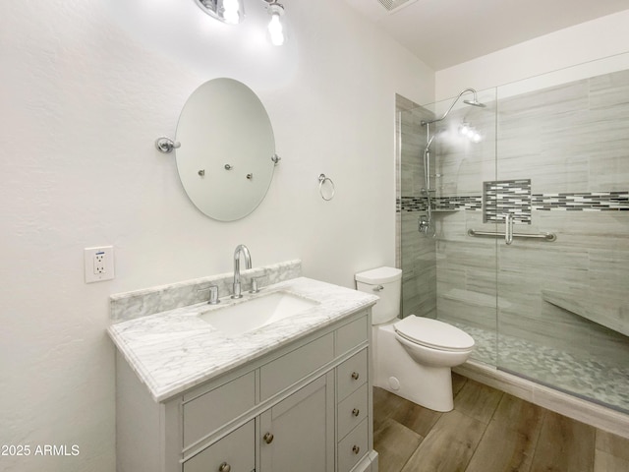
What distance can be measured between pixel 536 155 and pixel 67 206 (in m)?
2.95

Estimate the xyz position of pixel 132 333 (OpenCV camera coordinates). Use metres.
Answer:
(-0.58, 0.31, 0.92)

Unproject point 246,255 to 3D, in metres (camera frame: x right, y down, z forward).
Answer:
(-0.30, 0.08, 1.26)

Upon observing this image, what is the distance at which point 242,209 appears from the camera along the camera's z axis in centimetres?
136

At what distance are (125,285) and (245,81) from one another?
3.36 ft

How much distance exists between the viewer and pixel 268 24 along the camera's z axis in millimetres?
1416

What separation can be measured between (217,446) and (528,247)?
2.62m

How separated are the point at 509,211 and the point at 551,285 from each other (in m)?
0.66

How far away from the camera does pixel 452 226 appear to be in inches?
105

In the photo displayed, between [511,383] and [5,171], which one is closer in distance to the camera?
[5,171]

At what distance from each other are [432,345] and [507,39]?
2.51 m

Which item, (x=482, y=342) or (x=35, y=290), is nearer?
(x=35, y=290)

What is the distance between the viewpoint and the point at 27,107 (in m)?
0.85

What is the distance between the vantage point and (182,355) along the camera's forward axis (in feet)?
2.58

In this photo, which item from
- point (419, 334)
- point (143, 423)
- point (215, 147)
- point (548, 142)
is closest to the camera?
point (143, 423)

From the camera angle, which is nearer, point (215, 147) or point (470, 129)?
point (215, 147)

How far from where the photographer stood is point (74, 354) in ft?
3.07

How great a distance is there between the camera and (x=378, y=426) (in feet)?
5.53

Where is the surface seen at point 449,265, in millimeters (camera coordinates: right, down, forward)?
(1280, 275, 2736)

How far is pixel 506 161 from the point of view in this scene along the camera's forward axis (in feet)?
7.92

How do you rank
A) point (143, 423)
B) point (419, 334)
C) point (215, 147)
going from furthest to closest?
point (419, 334) → point (215, 147) → point (143, 423)

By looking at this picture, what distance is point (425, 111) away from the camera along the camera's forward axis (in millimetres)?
2566

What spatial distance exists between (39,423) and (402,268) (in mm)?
2276
